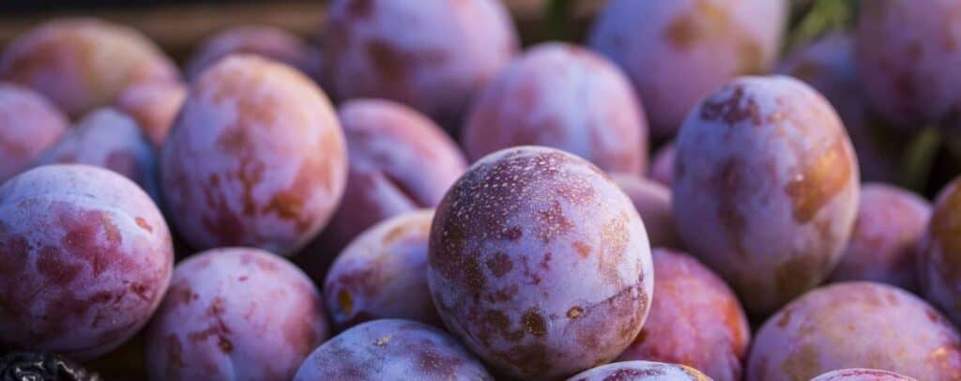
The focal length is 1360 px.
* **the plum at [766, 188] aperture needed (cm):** 4
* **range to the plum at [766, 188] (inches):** 11
